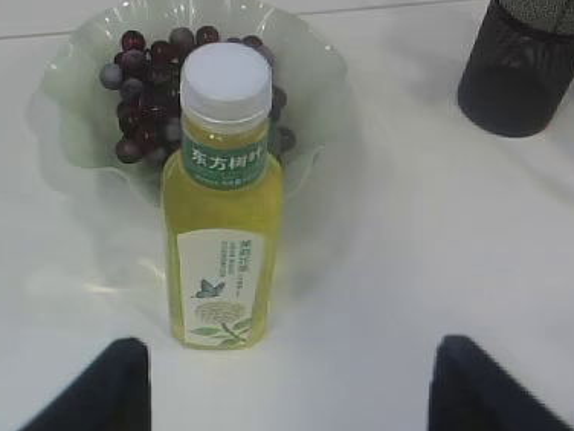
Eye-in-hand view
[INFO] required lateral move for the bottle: Left.
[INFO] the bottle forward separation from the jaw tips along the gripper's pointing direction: 23 centimeters.
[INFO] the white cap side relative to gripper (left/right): Left.
